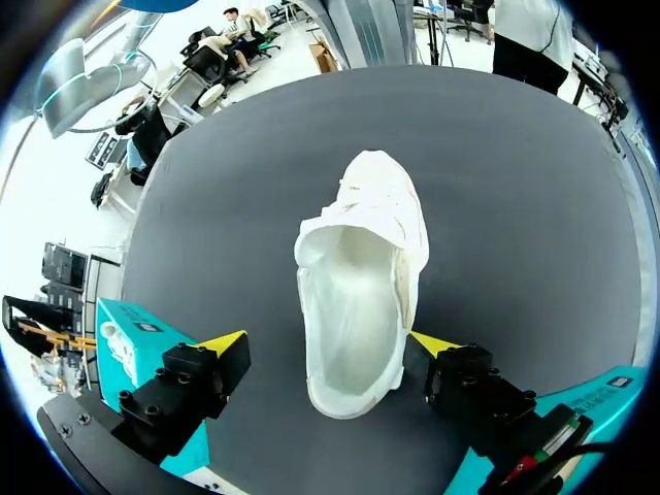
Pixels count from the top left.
From the camera's point of view, is the point at (189, 194) or the point at (254, 161) farther away? Use a full sentence.

Between the point at (254, 161) and the point at (189, 194), the greater distance from the camera belongs to the point at (189, 194).

Which is the closer of the two, the point at (436, 198) or the point at (270, 162)? Use a full sentence.

Comparing how far the point at (436, 198) and the point at (270, 162) are from the camera, the nearer is the point at (436, 198).

Compared with the point at (241, 420), is the point at (261, 172) farther from the camera? Reply YES or NO.

YES

How far is the point at (487, 341) from where the picture was taken, in mm? Use a full sentence.

The distance from the camera to the point at (487, 341) is 188 mm.

